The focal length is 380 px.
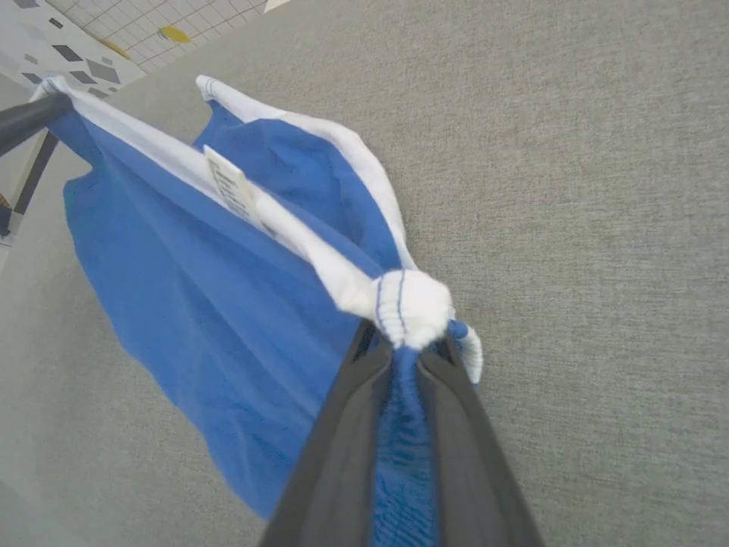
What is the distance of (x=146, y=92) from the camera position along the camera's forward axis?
43.9 centimetres

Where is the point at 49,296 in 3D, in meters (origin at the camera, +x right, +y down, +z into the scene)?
(-0.314, 0.023, 0.388)

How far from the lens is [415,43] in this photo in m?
0.23

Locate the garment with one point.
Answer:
(206, 304)

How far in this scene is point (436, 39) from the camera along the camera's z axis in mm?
222

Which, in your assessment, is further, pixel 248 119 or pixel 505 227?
pixel 248 119

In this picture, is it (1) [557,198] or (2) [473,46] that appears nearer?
(1) [557,198]

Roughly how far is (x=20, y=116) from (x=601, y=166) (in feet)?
1.04

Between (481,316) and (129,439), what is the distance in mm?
259

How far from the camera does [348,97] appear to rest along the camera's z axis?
0.800 ft

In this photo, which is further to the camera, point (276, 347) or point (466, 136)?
point (466, 136)

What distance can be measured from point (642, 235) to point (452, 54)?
5.74 inches

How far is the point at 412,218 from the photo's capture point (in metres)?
0.19

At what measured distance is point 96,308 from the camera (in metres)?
0.33

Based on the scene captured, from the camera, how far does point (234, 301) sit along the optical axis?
0.17 m

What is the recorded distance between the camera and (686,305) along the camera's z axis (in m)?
0.12

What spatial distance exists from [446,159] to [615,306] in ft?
0.34

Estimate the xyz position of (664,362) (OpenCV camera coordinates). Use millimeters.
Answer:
(106, 32, 124)
